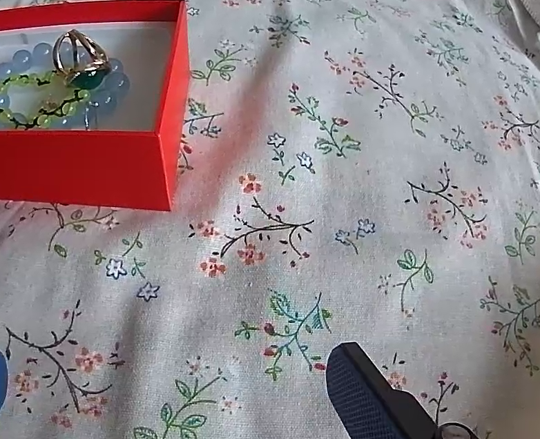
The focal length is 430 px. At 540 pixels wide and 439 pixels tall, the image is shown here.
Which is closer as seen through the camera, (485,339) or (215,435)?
(215,435)

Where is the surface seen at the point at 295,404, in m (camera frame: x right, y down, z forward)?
(0.013, 0.076, 0.166)

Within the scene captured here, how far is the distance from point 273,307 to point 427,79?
20.1cm

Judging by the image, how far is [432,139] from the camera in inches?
9.91

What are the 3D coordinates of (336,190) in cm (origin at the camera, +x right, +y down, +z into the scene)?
(3.5, -1.5, 22.1)

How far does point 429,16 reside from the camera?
336mm

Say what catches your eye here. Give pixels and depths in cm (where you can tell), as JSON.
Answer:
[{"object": "ring", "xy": [82, 61]}, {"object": "box", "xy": [27, 166], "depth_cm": 16.1}]

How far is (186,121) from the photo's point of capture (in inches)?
8.92

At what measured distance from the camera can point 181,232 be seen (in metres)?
0.192

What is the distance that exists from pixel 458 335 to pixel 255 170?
131mm

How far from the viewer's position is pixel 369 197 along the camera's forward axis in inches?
8.73

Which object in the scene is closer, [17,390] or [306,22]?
[17,390]

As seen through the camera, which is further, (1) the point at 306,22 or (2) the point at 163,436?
(1) the point at 306,22

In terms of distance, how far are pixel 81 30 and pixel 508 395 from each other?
288 millimetres

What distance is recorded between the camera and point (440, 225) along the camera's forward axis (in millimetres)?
219

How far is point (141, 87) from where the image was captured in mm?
177

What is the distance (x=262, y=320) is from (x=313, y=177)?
0.265 ft

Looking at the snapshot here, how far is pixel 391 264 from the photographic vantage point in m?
0.204
